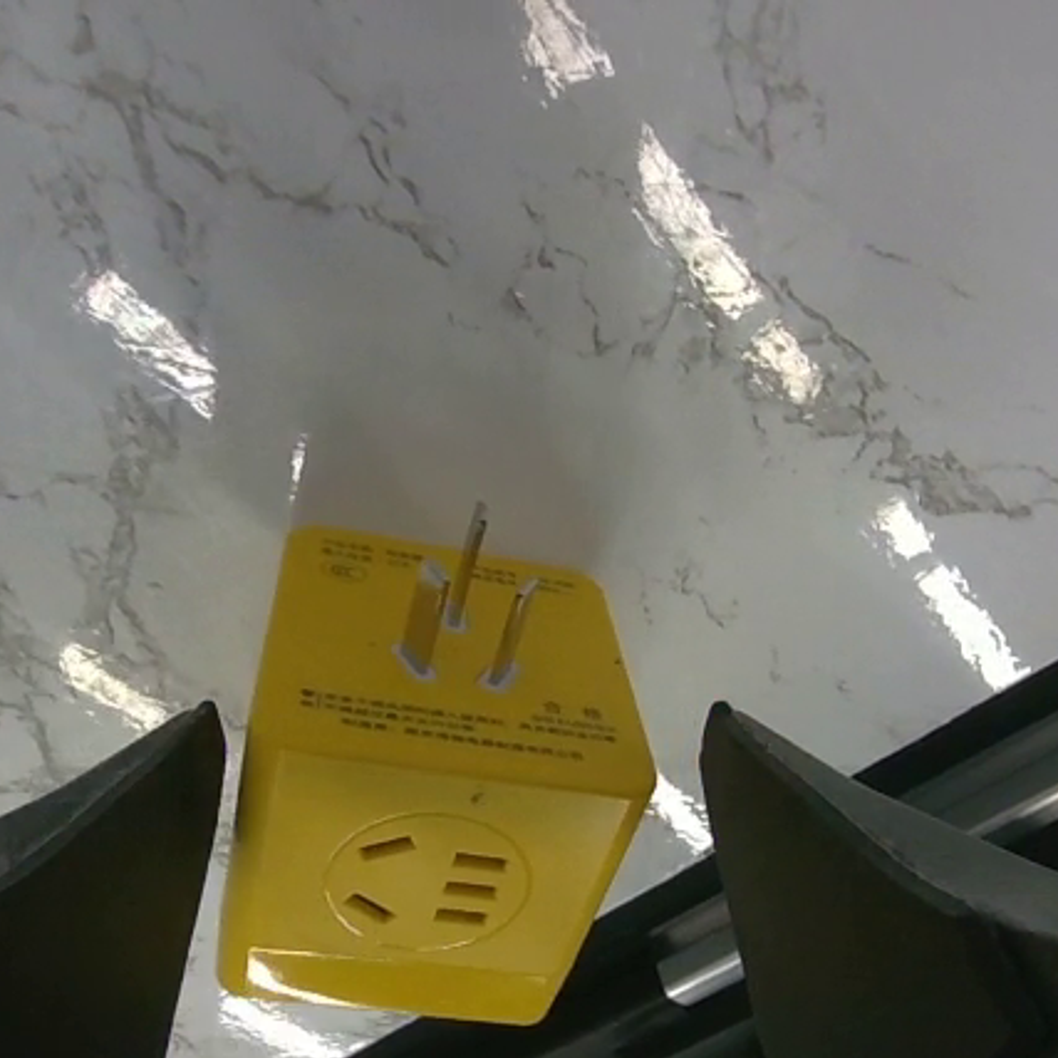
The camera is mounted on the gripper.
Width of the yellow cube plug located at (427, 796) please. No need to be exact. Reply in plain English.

6 centimetres wide.

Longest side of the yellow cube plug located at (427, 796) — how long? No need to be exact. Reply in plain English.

Best guess, 9 centimetres.

